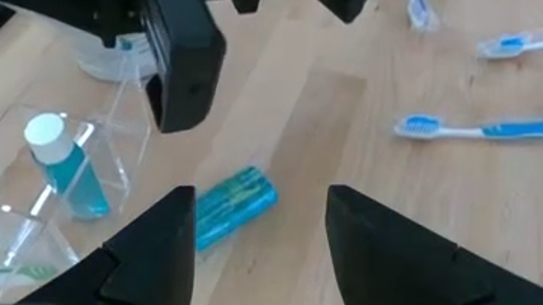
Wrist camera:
[request] Figure out whether pixel (349, 47) or pixel (404, 153) is nearer the camera. Reply in plain English.
[reply] In the depth comparison of pixel (404, 153) and pixel (349, 47), the closer one is pixel (404, 153).
[request] Could you estimate how far pixel (426, 130) is from the camera, in inches? Reply in plain English.
[reply] The estimated depth of pixel (426, 130) from the camera is 14.9 inches.
[request] quick q: pixel (234, 136) under 20 inches from the cam?
[reply] Yes.
[request] Quick one: pixel (322, 151) or pixel (42, 160), which is farther out from the camera? Reply in plain English.
[reply] When pixel (42, 160) and pixel (322, 151) are compared by camera distance, the farther is pixel (322, 151).
[request] Pixel (11, 233) is how far from the camera, in inches? Reply in plain English.
[reply] From the lens, pixel (11, 233) is about 12.5 inches away.
[request] What distance separates pixel (322, 151) from pixel (234, 136), in inches? Reply in plain English.
[reply] The vector from pixel (322, 151) to pixel (234, 136) has a length of 2.6 inches.
[request] Pixel (349, 47) is how far from pixel (11, 233), in inches? Reply in plain English.
[reply] The distance of pixel (11, 233) from pixel (349, 47) is about 12.2 inches.
[request] Measure how far pixel (404, 153) and pixel (42, 160) are from each other. (in inches) Reply in plain English.
[reply] Straight-line distance, pixel (404, 153) to pixel (42, 160): 9.9 inches.
